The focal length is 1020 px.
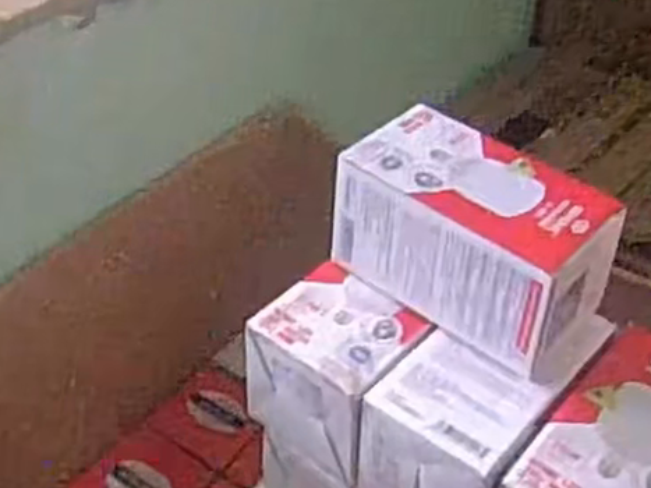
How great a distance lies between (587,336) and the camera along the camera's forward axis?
61.6 cm

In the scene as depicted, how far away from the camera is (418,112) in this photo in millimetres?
648

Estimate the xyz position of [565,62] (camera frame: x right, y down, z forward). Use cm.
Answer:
(42.0, -31.8, 175.1)

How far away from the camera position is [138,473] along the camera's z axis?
1203 mm

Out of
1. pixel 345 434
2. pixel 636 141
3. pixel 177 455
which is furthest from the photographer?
pixel 636 141

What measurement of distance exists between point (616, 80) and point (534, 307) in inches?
47.79

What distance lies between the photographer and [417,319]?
0.62 metres

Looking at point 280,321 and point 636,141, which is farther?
point 636,141

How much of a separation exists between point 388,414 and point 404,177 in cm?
13.4

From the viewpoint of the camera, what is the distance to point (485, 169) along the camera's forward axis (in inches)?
23.56

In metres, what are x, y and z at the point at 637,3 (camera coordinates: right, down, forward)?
(0.520, -0.399, 1.650)

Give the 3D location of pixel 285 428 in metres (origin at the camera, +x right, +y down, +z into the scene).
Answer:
(-0.024, 0.113, 0.646)

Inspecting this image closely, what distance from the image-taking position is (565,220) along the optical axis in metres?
0.57

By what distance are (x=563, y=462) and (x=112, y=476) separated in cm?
77.1

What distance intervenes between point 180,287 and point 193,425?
0.16 m

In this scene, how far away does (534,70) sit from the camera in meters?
1.81

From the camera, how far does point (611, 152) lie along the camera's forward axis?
1.56 m

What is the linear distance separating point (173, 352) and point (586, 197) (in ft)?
2.43

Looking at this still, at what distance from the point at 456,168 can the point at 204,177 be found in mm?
651

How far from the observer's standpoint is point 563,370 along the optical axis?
0.60 metres

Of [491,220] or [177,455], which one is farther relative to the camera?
[177,455]

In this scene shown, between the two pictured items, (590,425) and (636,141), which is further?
(636,141)

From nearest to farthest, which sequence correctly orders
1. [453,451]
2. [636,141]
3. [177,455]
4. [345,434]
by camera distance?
[453,451] → [345,434] → [177,455] → [636,141]
